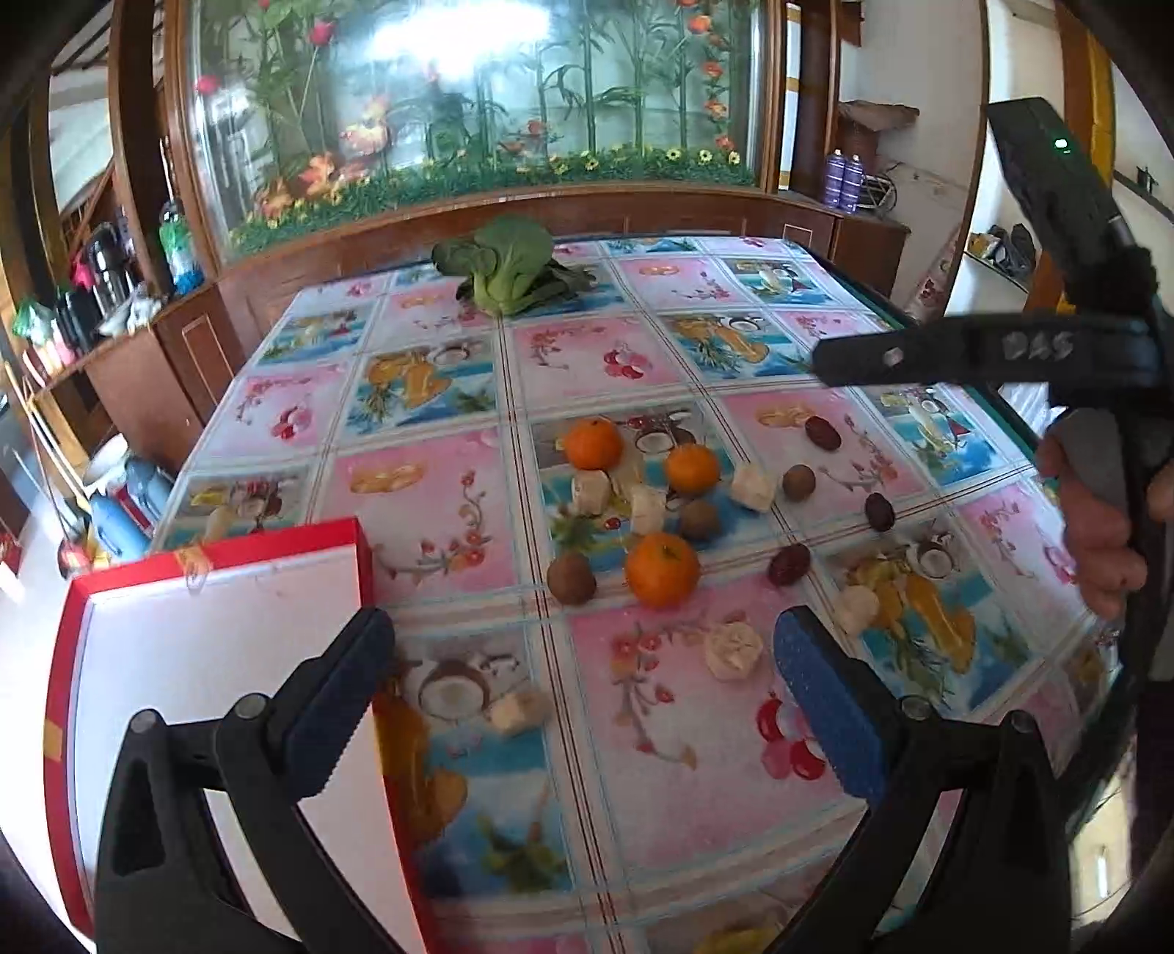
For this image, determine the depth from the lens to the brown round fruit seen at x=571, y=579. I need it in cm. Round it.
21
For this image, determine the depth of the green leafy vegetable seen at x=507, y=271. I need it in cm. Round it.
40
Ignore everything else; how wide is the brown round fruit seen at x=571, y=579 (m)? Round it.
0.02
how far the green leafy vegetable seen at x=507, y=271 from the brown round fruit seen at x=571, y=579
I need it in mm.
323
